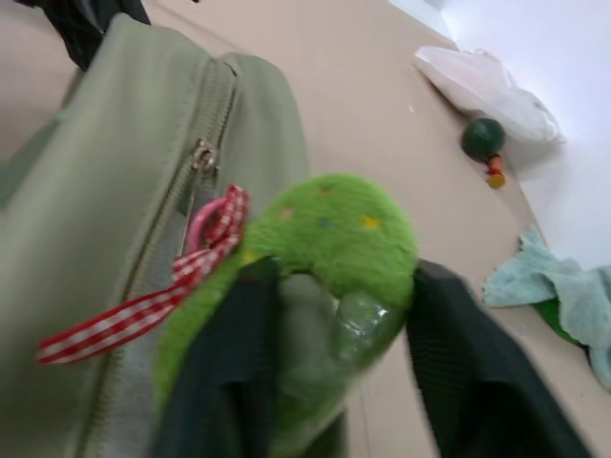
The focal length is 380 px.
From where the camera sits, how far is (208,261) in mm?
111

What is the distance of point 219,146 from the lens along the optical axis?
155mm

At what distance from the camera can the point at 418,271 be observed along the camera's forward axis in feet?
0.284

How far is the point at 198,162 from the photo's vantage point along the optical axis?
0.475 feet

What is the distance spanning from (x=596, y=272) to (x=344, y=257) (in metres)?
0.510

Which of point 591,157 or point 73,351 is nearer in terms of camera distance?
point 73,351

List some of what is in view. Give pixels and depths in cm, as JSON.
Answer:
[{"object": "red-checked ribbon", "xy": [163, 295], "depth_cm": 11.0}, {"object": "lime green plush keychain", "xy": [335, 224], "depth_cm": 9.2}]

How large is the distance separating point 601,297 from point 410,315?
0.479 meters

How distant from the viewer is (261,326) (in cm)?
6.8

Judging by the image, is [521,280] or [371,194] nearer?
[371,194]

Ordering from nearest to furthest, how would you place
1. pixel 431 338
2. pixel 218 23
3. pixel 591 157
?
pixel 431 338
pixel 218 23
pixel 591 157

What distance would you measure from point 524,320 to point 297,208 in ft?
1.420

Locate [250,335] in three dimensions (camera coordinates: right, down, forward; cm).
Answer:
(-0.9, 1.9, 6.6)

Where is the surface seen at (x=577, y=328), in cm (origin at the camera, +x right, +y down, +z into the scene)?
(32.5, 11.7, 43.5)

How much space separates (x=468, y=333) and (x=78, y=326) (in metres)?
0.092

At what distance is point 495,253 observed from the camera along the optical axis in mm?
465

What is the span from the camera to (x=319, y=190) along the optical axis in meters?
0.099

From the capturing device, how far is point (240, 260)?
10.2 cm
